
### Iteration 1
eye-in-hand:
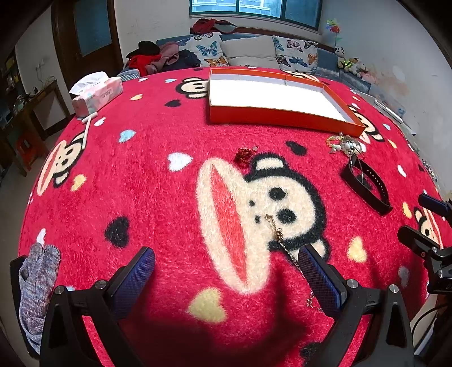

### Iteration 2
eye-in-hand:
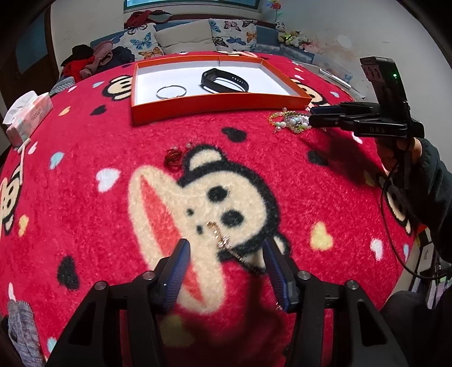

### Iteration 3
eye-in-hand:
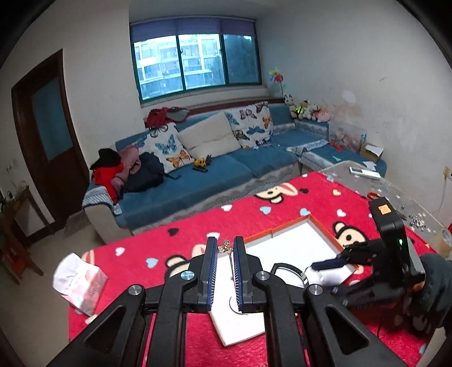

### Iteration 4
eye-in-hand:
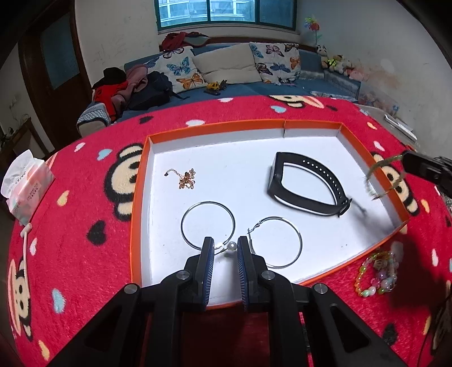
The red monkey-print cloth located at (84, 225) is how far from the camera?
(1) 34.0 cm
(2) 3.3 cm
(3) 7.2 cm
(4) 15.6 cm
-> (4) 15.6 cm
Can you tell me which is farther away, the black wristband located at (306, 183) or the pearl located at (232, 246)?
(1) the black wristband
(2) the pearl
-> (1) the black wristband
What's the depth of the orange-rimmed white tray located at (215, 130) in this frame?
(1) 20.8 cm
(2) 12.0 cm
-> (1) 20.8 cm
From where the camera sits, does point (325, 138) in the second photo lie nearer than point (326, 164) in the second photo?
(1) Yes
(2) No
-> (2) No
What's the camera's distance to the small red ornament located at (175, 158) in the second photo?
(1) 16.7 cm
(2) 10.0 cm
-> (1) 16.7 cm
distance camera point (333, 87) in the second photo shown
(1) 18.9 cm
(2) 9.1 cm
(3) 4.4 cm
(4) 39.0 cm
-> (4) 39.0 cm
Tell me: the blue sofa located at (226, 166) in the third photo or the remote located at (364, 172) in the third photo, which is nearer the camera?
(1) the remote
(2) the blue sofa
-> (1) the remote
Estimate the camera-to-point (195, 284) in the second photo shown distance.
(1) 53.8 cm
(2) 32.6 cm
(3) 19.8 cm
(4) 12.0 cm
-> (4) 12.0 cm
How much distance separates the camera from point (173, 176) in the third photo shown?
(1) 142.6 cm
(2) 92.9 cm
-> (1) 142.6 cm
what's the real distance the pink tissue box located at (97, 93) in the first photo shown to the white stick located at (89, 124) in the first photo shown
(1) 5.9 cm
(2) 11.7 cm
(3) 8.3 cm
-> (3) 8.3 cm
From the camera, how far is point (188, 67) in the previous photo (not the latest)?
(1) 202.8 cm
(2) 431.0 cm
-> (1) 202.8 cm
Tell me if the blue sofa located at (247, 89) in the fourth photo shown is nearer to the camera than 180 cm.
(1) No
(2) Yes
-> (2) Yes
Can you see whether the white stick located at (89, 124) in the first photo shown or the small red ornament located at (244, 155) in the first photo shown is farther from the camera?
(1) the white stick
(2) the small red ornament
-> (1) the white stick
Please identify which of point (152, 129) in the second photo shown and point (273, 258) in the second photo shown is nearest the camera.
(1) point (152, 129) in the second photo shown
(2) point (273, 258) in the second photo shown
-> (2) point (273, 258) in the second photo shown
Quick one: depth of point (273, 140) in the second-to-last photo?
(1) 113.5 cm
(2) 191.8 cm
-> (2) 191.8 cm
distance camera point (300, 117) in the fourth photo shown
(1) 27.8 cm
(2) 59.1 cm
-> (1) 27.8 cm
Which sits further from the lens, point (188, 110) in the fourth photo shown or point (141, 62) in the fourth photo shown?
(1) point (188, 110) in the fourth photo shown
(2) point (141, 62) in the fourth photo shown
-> (2) point (141, 62) in the fourth photo shown
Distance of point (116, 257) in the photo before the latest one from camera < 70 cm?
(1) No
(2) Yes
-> (2) Yes
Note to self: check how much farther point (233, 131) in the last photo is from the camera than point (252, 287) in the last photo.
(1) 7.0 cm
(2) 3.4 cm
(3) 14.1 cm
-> (3) 14.1 cm
